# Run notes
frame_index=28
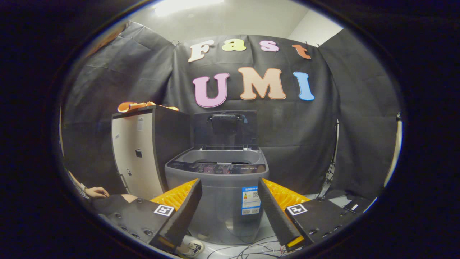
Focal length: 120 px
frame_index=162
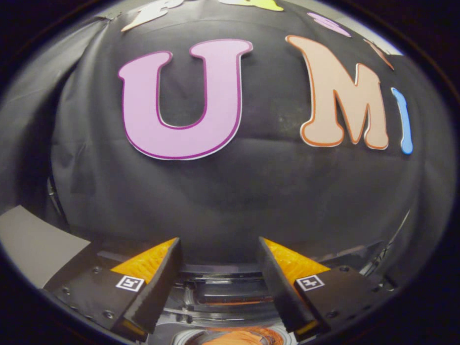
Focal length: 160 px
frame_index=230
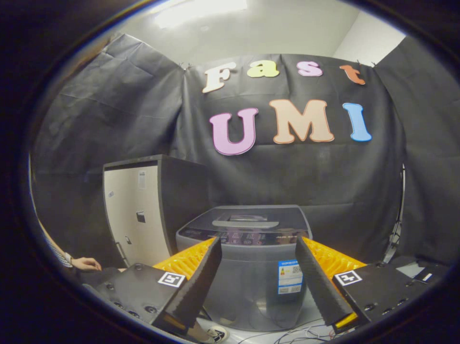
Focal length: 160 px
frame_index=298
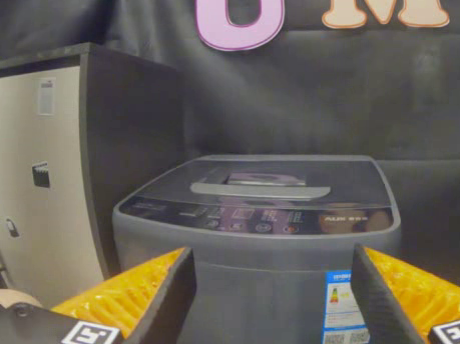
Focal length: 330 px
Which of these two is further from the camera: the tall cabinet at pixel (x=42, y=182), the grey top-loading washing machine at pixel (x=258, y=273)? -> the tall cabinet
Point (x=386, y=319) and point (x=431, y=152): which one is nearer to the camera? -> point (x=386, y=319)
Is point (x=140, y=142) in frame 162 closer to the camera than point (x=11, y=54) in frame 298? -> yes
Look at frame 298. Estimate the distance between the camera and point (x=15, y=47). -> 68.6 cm
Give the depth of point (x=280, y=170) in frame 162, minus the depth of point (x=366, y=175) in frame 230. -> -26.6 cm
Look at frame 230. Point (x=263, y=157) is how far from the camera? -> 71.3 cm
